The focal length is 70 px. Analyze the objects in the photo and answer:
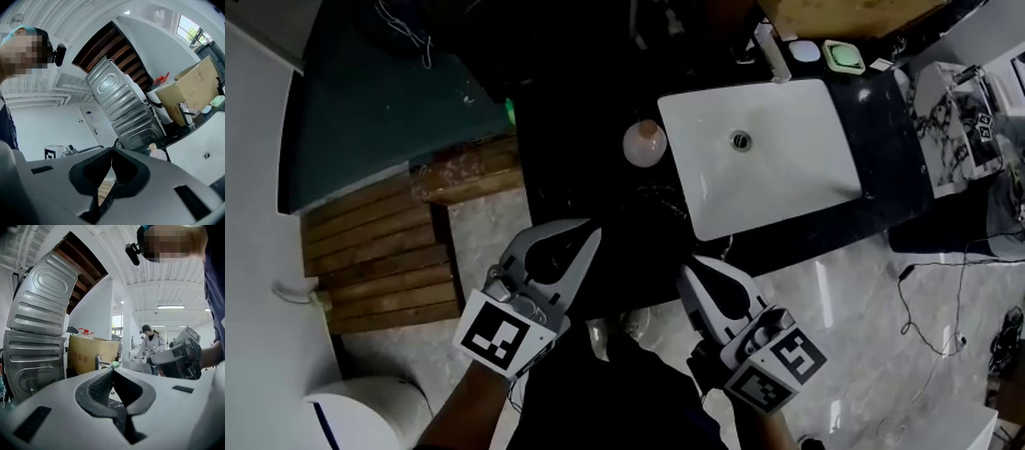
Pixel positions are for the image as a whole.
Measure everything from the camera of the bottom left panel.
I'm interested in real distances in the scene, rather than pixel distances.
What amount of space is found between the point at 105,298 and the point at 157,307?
225.0 centimetres

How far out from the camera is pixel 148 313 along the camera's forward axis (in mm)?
3504

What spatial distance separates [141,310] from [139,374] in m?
4.027

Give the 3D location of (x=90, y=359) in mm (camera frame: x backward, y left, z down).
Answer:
(-650, 226, 236)

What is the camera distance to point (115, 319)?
4314 mm

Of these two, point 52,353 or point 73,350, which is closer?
point 52,353

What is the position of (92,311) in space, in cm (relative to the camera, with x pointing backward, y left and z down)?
(-149.6, 47.1, -61.9)

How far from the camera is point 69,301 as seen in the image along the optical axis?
1525 mm

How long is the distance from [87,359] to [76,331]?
3.079ft

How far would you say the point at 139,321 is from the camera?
490.2 centimetres

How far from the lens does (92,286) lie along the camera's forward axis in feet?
4.638

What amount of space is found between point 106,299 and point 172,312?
393.4cm

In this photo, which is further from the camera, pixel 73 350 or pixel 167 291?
pixel 167 291

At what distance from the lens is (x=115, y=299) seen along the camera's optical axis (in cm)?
264.1

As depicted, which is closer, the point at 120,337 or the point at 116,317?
the point at 120,337

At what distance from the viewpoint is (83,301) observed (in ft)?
5.619

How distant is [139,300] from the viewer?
2.561 meters

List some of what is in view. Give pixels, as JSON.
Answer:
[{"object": "person", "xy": [151, 341]}, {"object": "ribbed metal appliance", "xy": [39, 334]}]
